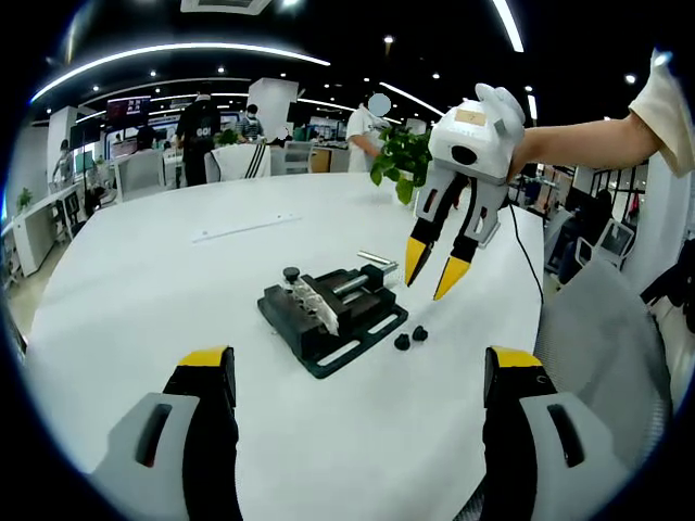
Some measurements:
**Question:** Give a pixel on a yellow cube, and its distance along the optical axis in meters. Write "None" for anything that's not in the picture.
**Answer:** None

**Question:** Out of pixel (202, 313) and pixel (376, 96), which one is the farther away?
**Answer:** Pixel (376, 96)

